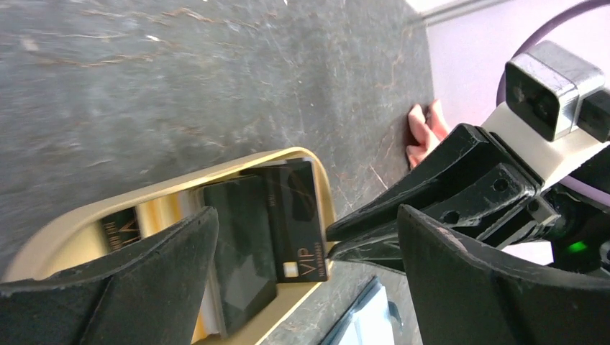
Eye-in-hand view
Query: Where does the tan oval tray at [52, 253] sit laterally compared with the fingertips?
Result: Roughly 3.9 in left for the tan oval tray at [52, 253].
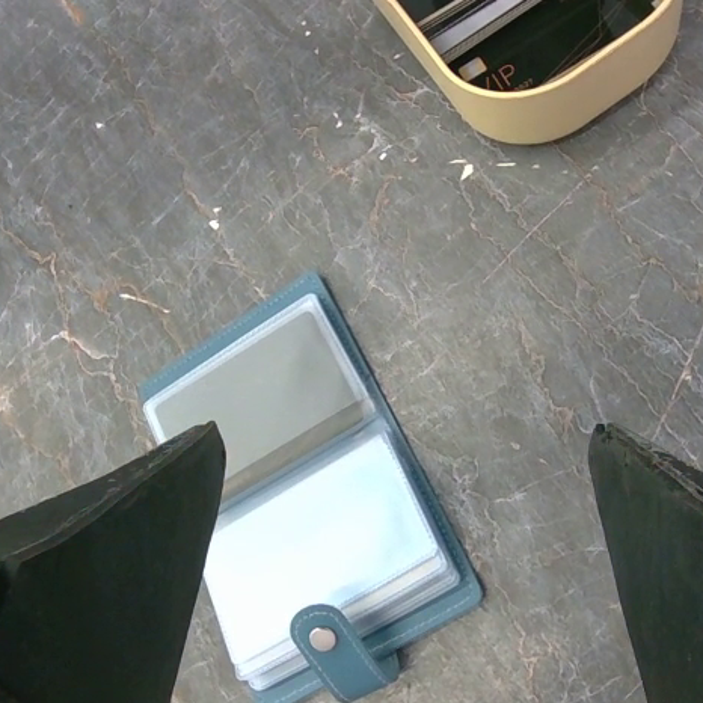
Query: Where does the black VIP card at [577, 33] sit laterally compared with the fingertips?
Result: Roughly 2.8 in right for the black VIP card at [577, 33].
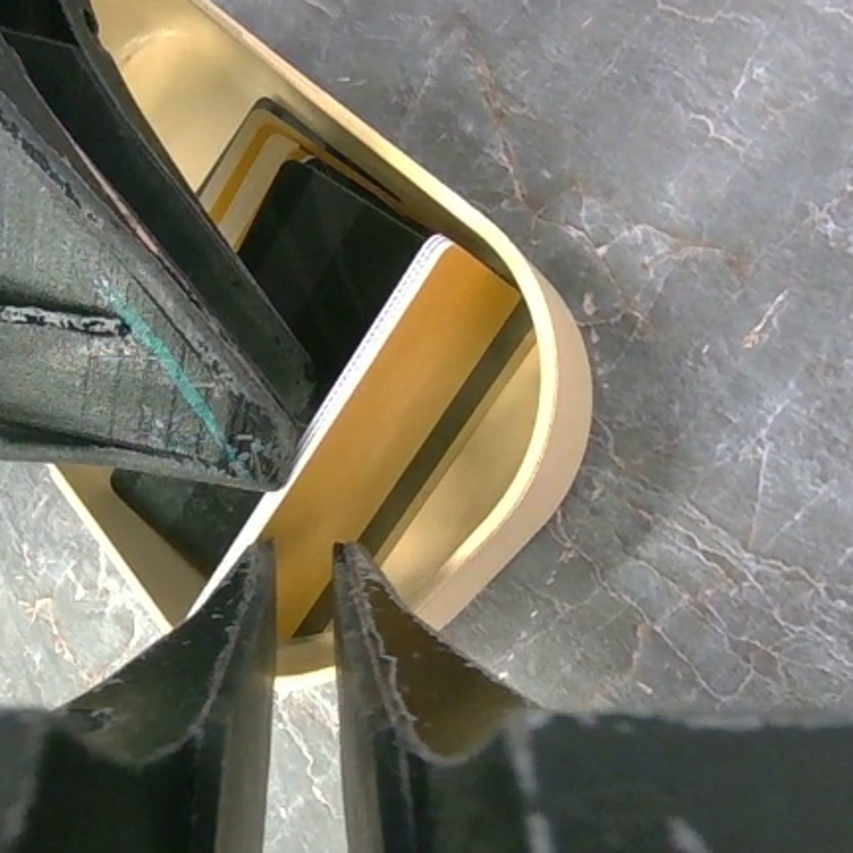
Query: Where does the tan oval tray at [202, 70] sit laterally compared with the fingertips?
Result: Roughly 1.1 in left for the tan oval tray at [202, 70].
